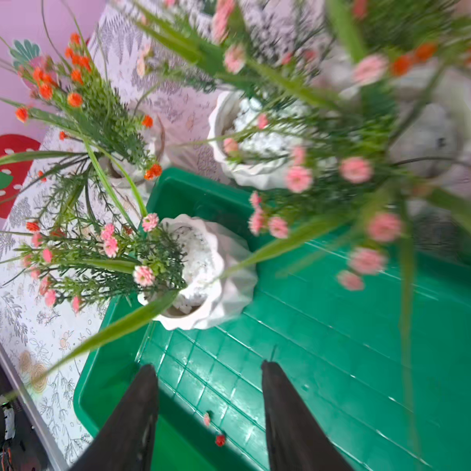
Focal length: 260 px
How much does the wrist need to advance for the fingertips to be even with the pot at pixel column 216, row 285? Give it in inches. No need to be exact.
The pot at pixel column 216, row 285 is 4 inches ahead.
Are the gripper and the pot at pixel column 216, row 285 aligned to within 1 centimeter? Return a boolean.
False
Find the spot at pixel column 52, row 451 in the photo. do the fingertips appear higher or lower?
The fingertips are higher in the photo.
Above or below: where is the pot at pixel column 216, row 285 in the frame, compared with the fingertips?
The pot at pixel column 216, row 285 appears above the fingertips in the frame.
